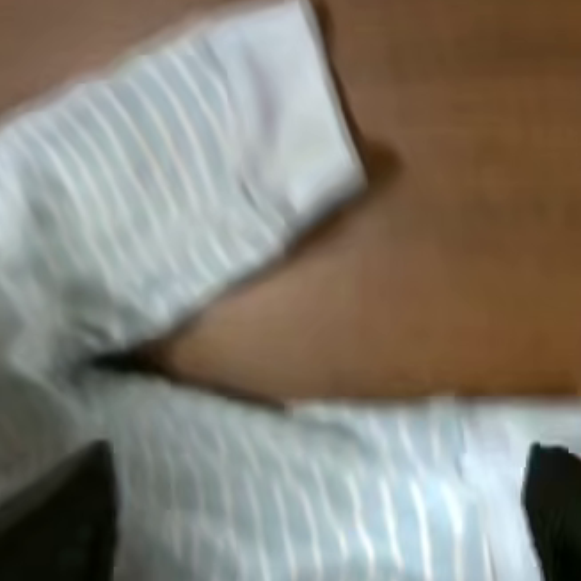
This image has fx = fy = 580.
Query: Along the gripper's pointing direction, how far is the fingertip plane from the striped cloth at pixel (150,182) (millimetres)?
Result: 131 mm
Query: For the fingers to point straight at the striped cloth at pixel (150,182), how much horizontal and vertical travel is needed (millimetres)?
Result: 69 mm to the left, then 9 mm up
